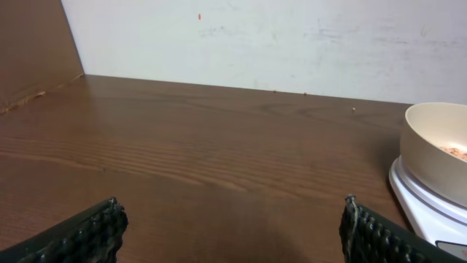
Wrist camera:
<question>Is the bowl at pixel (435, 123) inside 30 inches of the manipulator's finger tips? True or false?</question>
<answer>true</answer>
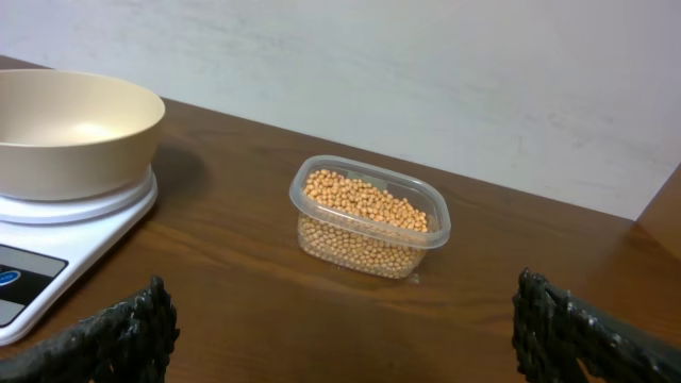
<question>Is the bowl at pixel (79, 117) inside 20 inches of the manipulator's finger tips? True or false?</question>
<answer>true</answer>
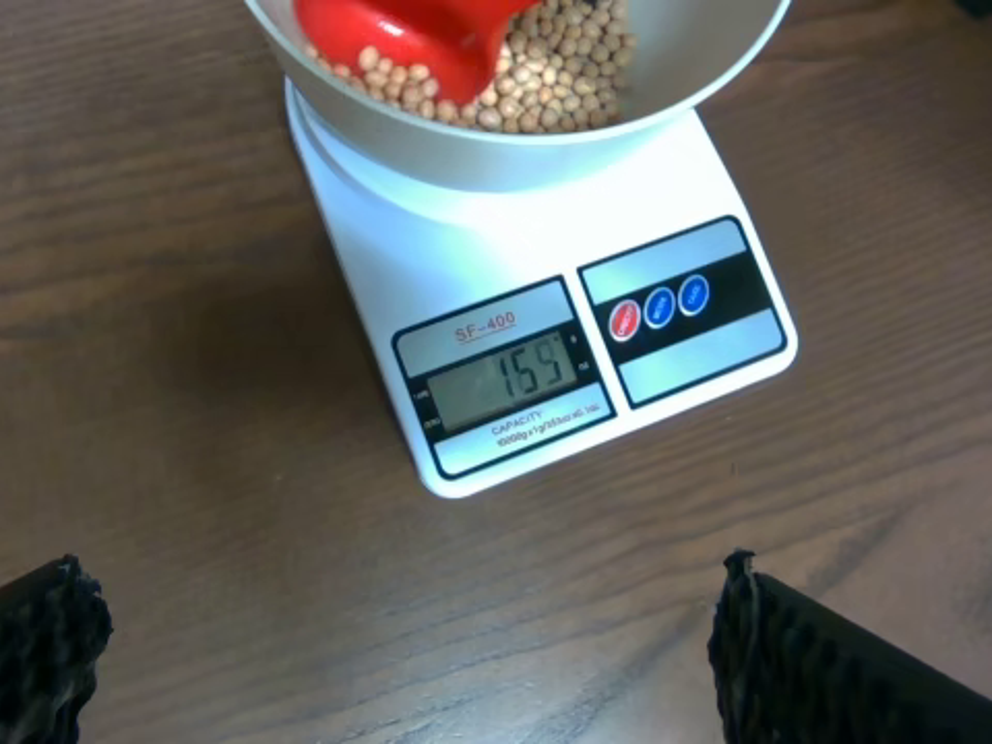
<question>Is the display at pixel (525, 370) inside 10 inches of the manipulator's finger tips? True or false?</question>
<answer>true</answer>
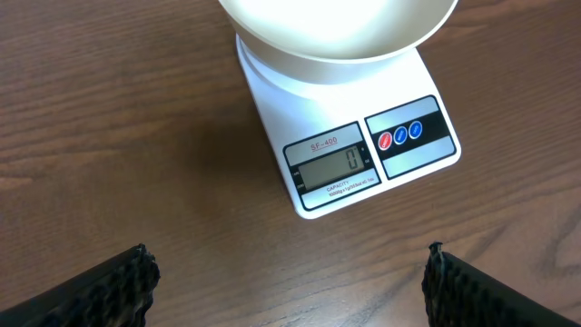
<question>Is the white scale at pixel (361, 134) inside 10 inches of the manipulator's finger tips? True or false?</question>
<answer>true</answer>
